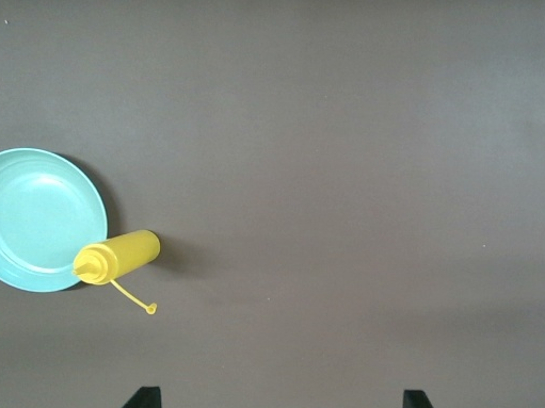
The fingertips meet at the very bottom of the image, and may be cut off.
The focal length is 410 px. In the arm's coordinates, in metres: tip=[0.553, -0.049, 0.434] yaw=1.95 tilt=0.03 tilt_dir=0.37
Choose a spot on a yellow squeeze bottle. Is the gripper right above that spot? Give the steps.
Yellow squeeze bottle: at (108, 260)
Where the gripper would land: (302, 247)
Error right in the image ~ -0.209 m
Error up in the image ~ 0.009 m, ignoring height (the point only appears below the landing spot because of the viewpoint)
Image right, in the arm's axes = (cos(yaw), sin(yaw)) = (cos(1.95), sin(1.95)) = (-0.370, 0.929)
Image up, in the arm's axes = (-sin(yaw), cos(yaw)) = (-0.929, -0.370)
Move = error right * image right + error up * image up = -0.209 * (-0.370, 0.929) + 0.009 * (-0.929, -0.370) = (0.069, -0.197) m
New position = tip + move = (0.553, -0.049) + (0.069, -0.197) = (0.622, -0.246) m
Distance to move = sqrt(0.069**2 + (-0.197)**2) = 0.209 m
Lined up (within 0.02 m)? 0.209 >= 0.02, so no
